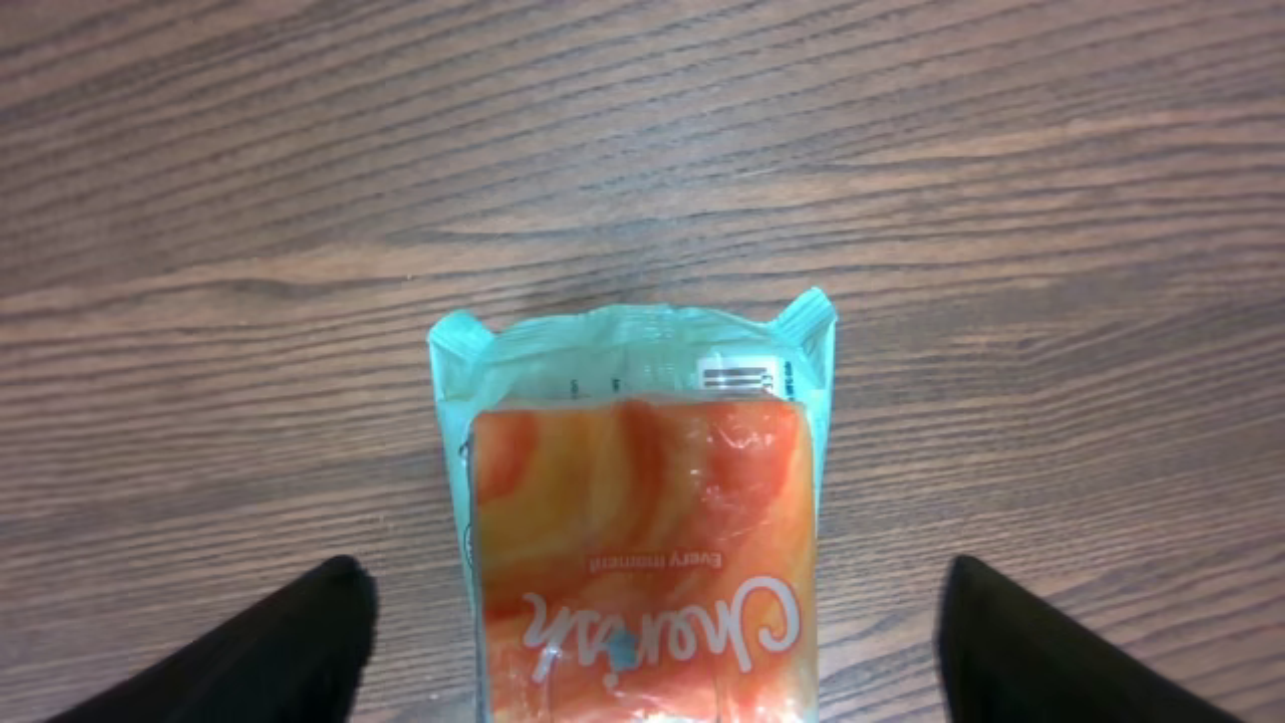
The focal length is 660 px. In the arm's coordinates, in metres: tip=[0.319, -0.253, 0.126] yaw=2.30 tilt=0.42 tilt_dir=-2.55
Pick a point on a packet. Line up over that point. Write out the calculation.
Packet: pixel (635, 414)
Spot straight below the gripper: (638, 594)
Gap right in the picture ≈ 0.000 m
Gap up in the picture ≈ 0.025 m
Picture right, in the arm's axes = (cos(yaw), sin(yaw)) = (cos(2.30), sin(2.30)) = (-0.666, 0.746)
Picture up, in the arm's axes = (-sin(yaw), cos(yaw)) = (-0.746, -0.666)
Move = gap right × picture right + gap up × picture up = 0.000 × (-0.666, 0.746) + 0.025 × (-0.746, -0.666) = (-0.019, -0.017) m
Target = tip + move = (0.319, -0.253) + (-0.019, -0.017) = (0.300, -0.270) m
Length of the move = √((-0.019)² + (-0.017)²) = 0.025 m
Already lined up (within 0.02 m)? 0.025 ≥ 0.02, so no
